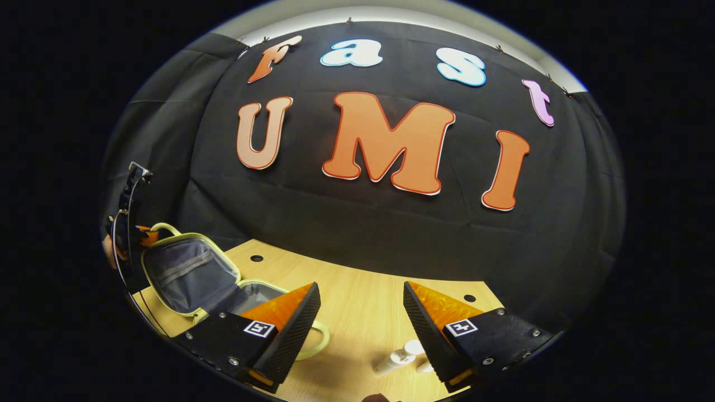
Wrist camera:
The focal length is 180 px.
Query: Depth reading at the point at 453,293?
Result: 52.6 centimeters.
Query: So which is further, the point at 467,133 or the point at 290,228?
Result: The point at 290,228.
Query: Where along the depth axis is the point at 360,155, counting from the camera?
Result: 51.0 centimeters.
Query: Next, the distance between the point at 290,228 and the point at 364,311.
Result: 42.1 centimeters.
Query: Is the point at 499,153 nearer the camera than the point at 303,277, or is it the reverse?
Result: The point at 499,153.
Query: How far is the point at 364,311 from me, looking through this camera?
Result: 43.1 centimeters.
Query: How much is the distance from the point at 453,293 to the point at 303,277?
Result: 55.3 centimeters.
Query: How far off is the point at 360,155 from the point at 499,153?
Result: 45.4 centimeters.
